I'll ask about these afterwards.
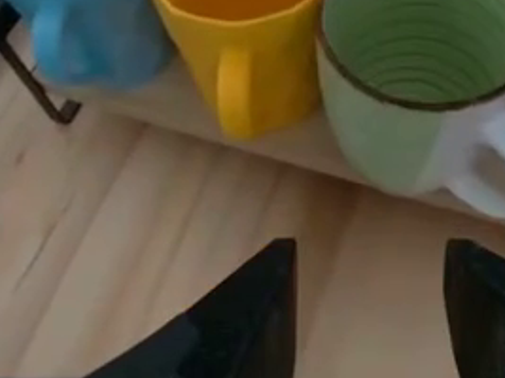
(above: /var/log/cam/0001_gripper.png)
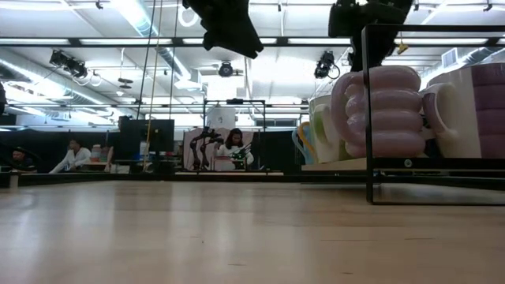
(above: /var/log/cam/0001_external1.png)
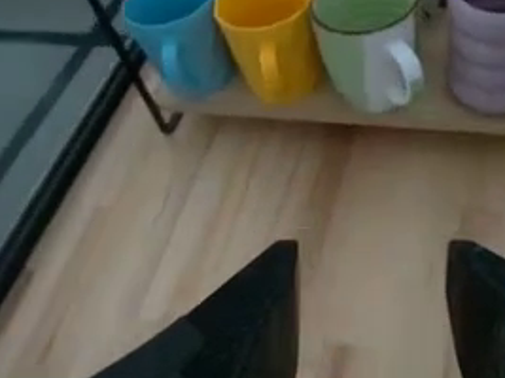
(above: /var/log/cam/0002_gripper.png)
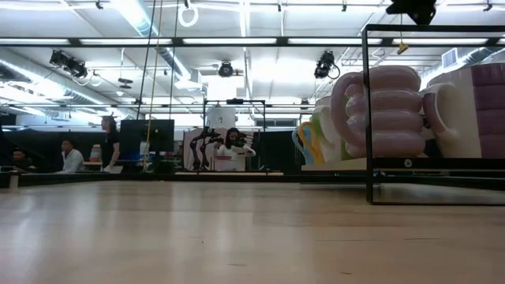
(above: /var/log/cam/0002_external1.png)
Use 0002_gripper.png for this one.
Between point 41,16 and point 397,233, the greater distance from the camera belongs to point 41,16.
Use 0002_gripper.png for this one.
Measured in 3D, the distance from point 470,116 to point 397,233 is 0.119 m.
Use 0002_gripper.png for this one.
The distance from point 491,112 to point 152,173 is 0.331 m.
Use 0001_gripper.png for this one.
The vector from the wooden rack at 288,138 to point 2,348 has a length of 0.192 m.
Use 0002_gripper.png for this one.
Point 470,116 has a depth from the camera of 0.510 m.
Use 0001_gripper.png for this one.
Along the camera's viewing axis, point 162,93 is 0.357 m out.
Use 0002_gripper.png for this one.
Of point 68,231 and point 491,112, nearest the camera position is point 491,112.
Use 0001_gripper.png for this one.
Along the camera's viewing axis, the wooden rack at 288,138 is 0.333 m out.
